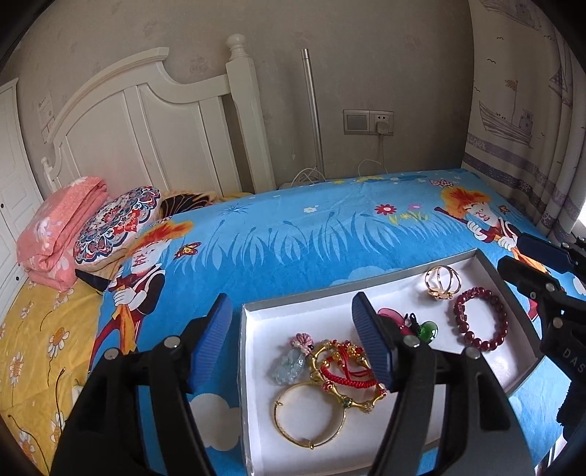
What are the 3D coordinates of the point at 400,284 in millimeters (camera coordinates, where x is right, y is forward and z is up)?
(117, 220, -47)

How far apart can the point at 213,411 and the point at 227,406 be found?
14 millimetres

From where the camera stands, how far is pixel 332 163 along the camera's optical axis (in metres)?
0.751

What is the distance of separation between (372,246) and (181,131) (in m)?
0.731

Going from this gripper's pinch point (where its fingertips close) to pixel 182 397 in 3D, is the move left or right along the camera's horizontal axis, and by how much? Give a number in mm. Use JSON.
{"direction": "left", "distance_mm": 31}

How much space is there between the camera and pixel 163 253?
329 mm

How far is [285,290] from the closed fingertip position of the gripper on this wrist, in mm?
128

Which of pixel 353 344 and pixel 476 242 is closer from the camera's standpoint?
pixel 353 344

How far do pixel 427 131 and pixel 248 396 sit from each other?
870 millimetres

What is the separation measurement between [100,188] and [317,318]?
113.2 cm

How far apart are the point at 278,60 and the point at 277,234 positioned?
587mm

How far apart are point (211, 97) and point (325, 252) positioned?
2.059ft

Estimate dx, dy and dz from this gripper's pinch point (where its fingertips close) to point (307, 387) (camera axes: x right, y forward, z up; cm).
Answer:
(1.3, 3.4, -9.1)

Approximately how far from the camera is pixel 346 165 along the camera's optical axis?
2.464ft

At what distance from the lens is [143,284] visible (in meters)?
0.282

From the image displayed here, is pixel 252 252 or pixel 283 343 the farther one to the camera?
pixel 252 252

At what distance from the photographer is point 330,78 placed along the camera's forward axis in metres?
0.565

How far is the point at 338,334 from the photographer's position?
199mm

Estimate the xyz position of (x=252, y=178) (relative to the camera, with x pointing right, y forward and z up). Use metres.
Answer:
(-0.139, 0.754, 0.218)

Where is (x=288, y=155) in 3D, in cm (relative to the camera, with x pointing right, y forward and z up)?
(-1.2, 74.6, 29.9)

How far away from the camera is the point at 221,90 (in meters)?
0.564

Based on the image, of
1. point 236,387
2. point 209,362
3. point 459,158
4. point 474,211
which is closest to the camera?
point 209,362

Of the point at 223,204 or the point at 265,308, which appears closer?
the point at 265,308

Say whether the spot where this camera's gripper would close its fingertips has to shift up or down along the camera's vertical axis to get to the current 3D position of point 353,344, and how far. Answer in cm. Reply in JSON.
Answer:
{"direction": "down", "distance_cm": 5.7}

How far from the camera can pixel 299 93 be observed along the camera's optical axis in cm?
60.9

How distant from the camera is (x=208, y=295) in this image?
0.855 feet

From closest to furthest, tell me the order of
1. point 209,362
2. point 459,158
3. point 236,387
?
point 209,362 → point 236,387 → point 459,158
